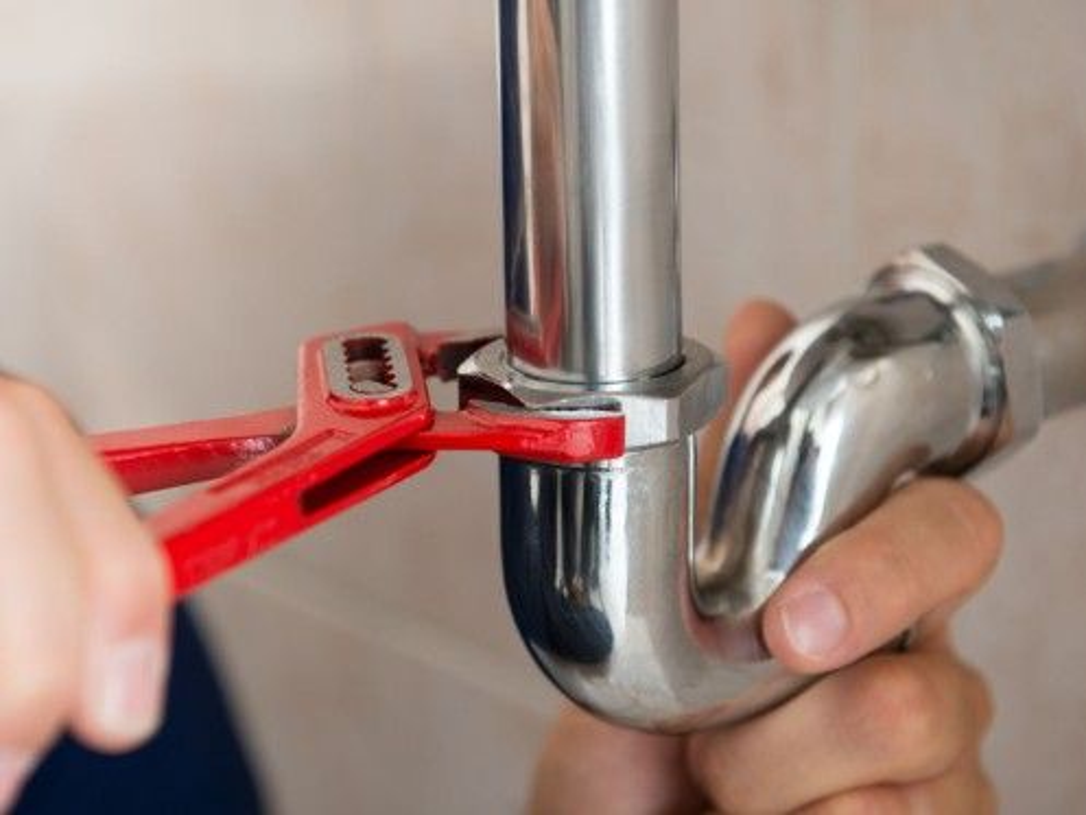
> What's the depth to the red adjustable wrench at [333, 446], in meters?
0.47 meters
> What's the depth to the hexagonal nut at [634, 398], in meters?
0.49 meters
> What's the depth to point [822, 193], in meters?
0.67 meters
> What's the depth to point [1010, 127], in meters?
0.63 meters
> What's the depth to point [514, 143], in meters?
0.50 meters
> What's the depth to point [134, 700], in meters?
0.41 meters
